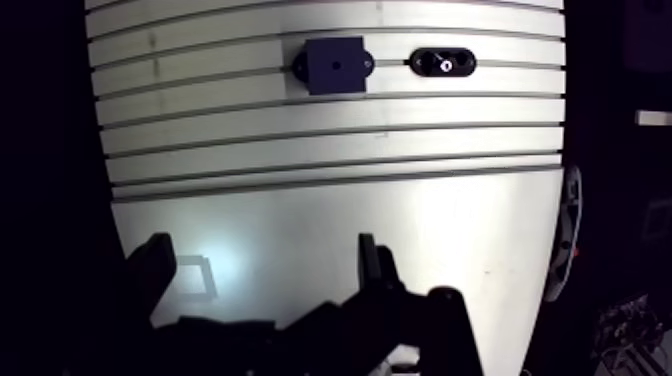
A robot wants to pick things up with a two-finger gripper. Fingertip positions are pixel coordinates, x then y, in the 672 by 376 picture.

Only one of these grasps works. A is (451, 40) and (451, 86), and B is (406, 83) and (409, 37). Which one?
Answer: A

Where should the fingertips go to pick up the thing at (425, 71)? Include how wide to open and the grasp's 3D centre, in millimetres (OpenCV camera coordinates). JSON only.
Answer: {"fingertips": [[439, 82], [453, 44]], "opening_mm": 64, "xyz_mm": [167, -198, 519]}

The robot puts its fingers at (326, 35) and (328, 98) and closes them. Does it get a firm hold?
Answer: Yes

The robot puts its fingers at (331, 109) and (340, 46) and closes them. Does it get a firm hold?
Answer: No

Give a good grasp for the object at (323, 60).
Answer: [[302, 69], [368, 64]]

